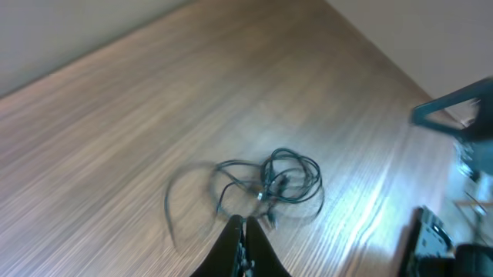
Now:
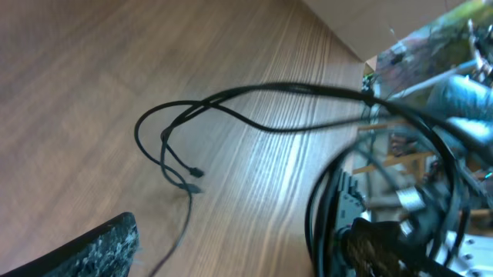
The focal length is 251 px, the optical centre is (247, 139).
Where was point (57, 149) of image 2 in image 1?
[235, 137]
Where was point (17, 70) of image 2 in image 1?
[224, 93]
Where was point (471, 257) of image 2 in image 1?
out of view
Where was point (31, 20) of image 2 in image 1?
[233, 69]
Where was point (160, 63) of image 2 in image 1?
[293, 99]
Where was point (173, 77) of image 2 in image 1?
[300, 109]
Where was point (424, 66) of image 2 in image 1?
out of view
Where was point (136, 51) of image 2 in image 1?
[281, 91]
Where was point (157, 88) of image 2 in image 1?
[290, 114]
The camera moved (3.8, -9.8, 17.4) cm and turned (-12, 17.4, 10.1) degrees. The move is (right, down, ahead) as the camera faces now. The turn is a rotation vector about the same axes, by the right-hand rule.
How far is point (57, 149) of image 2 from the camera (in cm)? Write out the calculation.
Same point in image 1: (235, 137)
Lens distortion: small
Without the rotation = (235, 137) rotated by (12, -17.4, -10.1) degrees = (149, 91)
Parallax in x = 149 - 57 = 92 px
Pixels from centre = 149 - 247 = -98 px
Depth = (focal length · move right - pixels from centre · move ahead) / parallax = (251 · 3.8 - (-98) · 17.4) / 92 = (953.8 - (-1705.2)) / 92 = 2659 / 92 = 28.9 cm
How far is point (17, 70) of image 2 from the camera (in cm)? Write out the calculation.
Same point in image 1: (224, 93)
Lens distortion: small
Without the rotation = (224, 93) rotated by (12, -17.4, -10.1) degrees = (124, 42)
Parallax in x = 124 - 17 = 107 px
Pixels from centre = 124 - 247 = -123 px
Depth = (focal length · move right - pixels from centre · move ahead) / parallax = (251 · 3.8 - (-123) · 17.4) / 107 = (953.8 - (-2140.2)) / 107 = 3094 / 107 = 28.9 cm
